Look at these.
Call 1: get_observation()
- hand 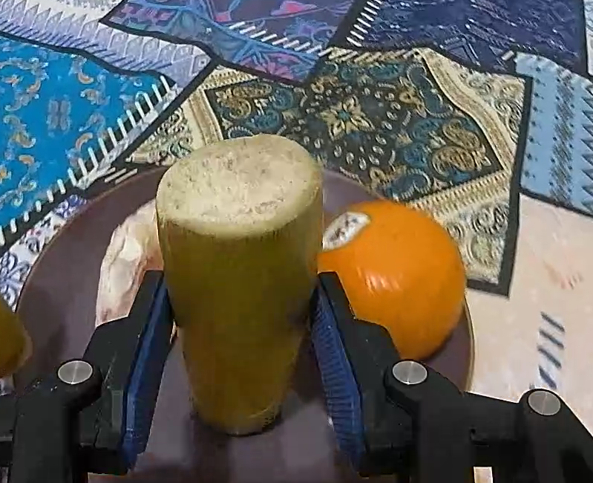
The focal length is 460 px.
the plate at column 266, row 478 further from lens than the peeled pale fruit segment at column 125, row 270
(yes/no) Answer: No
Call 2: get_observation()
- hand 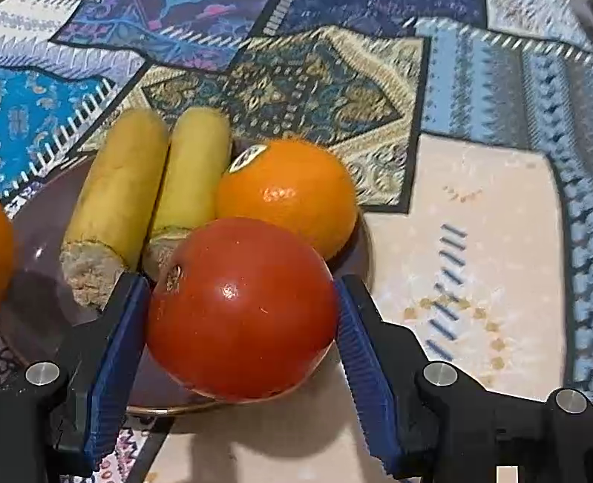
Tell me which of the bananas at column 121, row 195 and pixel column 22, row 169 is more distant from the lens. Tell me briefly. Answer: Farther: pixel column 22, row 169
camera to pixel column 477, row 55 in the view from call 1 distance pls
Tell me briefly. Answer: Approximately 310 mm.
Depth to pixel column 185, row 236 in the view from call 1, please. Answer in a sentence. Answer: I'd estimate 89 mm.
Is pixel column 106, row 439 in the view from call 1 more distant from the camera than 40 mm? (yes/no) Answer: Yes
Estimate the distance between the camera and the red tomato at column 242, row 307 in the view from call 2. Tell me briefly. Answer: 101 mm from the camera.
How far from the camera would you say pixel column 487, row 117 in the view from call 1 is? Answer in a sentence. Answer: Its depth is about 275 mm.
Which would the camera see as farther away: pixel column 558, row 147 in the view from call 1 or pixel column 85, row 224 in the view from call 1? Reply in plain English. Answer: Pixel column 558, row 147 in the view from call 1, I'd say.
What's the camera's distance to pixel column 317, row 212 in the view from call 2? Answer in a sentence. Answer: The depth is 196 mm.
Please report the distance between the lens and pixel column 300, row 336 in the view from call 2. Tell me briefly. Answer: About 106 mm from the camera.
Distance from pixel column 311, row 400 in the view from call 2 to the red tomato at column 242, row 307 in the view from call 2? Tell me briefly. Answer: roughly 103 mm
